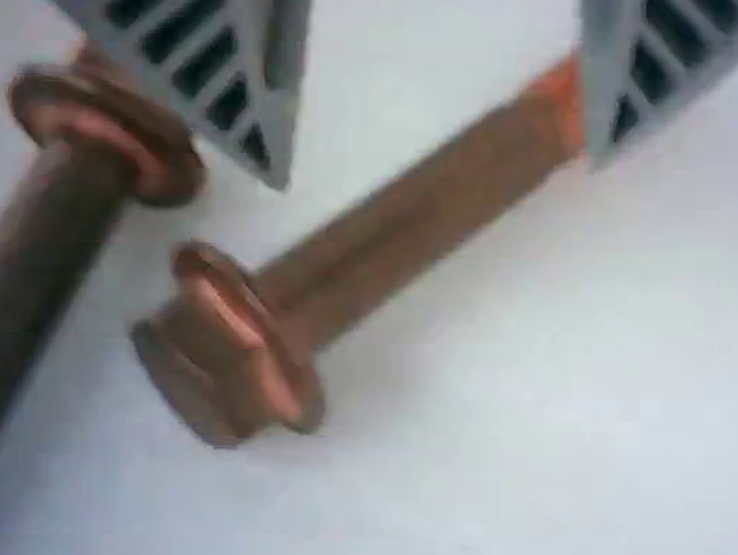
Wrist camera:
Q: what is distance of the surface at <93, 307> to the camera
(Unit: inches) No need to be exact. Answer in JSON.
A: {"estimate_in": 7}
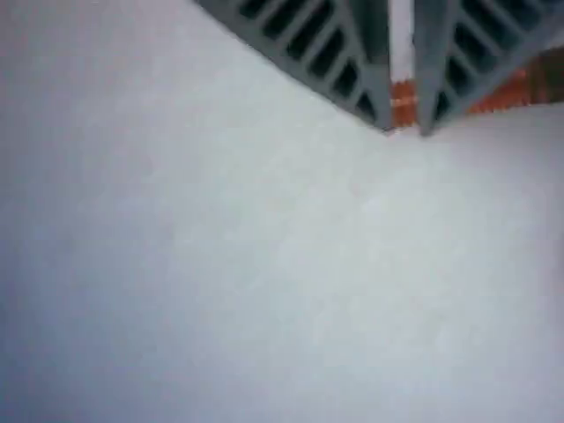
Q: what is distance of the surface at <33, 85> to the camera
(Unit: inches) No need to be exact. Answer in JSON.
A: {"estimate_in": 9}
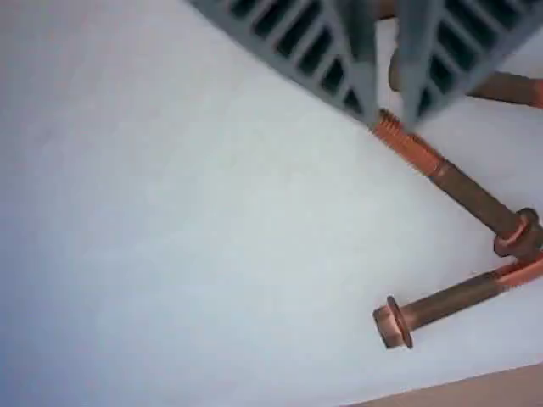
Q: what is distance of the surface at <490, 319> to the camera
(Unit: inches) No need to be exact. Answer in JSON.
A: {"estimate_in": 10}
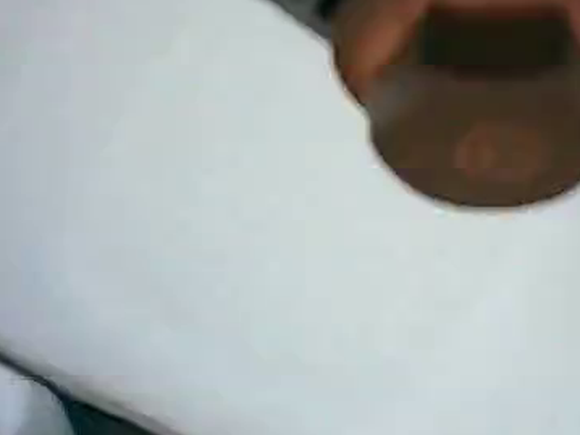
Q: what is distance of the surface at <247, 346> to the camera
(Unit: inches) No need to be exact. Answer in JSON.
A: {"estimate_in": 9}
